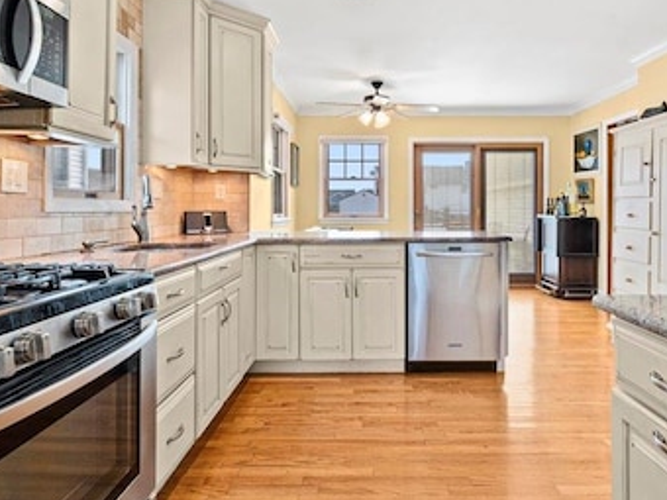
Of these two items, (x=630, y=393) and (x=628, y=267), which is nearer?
(x=630, y=393)

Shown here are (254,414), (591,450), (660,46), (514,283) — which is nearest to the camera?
(591,450)

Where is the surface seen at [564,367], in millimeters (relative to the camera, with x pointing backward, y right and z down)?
(-3629, 1596, 795)

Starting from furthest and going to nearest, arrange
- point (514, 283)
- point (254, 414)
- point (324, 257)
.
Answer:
point (514, 283) > point (324, 257) > point (254, 414)

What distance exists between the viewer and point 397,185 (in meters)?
7.31

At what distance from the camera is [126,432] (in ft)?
5.22

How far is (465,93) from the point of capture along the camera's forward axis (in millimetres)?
6089

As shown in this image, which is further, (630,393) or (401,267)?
(401,267)

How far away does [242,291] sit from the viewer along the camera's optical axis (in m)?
3.19

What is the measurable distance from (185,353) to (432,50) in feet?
11.2

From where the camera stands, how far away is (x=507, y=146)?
23.8ft

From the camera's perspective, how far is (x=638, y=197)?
3.76 meters

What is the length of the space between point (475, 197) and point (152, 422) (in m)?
6.33

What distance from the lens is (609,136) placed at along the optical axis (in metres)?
5.84

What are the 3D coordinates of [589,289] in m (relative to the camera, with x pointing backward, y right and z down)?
(-6.12, 3.03, 0.44)

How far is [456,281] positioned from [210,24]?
2315 millimetres

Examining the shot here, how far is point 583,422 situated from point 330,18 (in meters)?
3.02

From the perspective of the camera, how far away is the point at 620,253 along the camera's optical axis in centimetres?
409

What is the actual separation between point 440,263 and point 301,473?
1689 mm

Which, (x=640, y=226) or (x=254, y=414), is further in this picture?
(x=640, y=226)

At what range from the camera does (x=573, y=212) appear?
6673 millimetres

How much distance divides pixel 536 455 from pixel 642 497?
1.39 metres

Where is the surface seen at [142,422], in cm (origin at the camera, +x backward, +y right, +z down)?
(-167, -56, 50)
